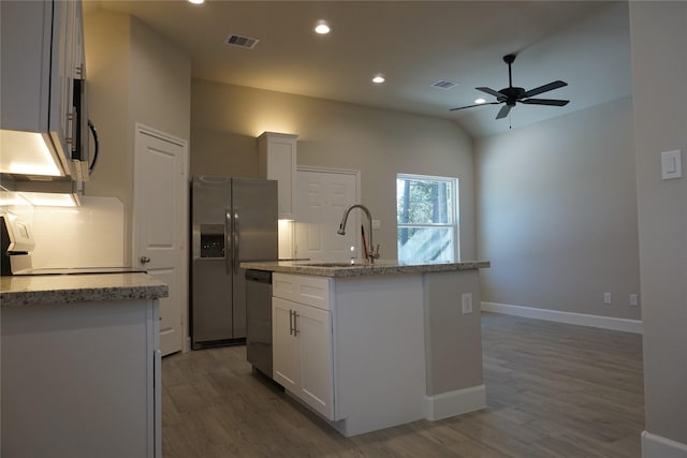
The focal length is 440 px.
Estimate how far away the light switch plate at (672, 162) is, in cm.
189.2
